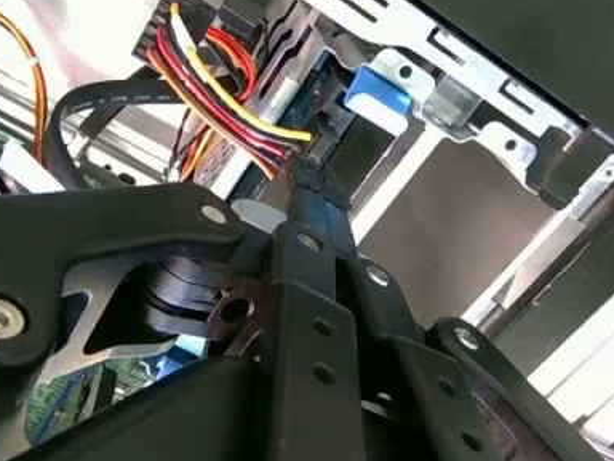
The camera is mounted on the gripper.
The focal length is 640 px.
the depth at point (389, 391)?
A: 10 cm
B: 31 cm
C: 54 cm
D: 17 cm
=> A
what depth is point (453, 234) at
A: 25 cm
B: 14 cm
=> A
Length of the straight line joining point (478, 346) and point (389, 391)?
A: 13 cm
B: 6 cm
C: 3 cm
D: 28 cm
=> C
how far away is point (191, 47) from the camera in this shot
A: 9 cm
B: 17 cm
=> B
